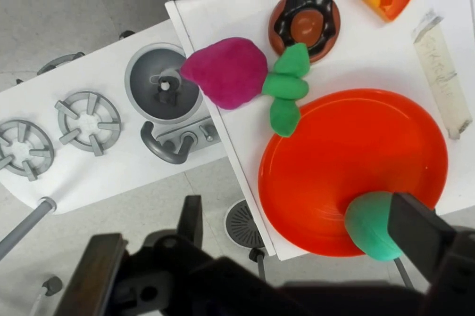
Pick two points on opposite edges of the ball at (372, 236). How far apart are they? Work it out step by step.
Physical size ≈ 6.4 cm
Edge pixels: (365, 193), (377, 260)
Size in pixels = √((377 - 365)² + (260 - 193)²) = 68 px
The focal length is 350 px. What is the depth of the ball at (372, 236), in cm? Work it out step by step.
Depth = focal length · physical size / size in pixels = 350 · 6.4 / 68 = 32.9 cm
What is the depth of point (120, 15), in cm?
107.9
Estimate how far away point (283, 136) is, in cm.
31.0
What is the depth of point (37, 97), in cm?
72.1
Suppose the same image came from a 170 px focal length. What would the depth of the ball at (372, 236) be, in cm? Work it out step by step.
Depth = focal length · physical size / size in pixels = 170 · 6.4 / 68 = 16.0 cm
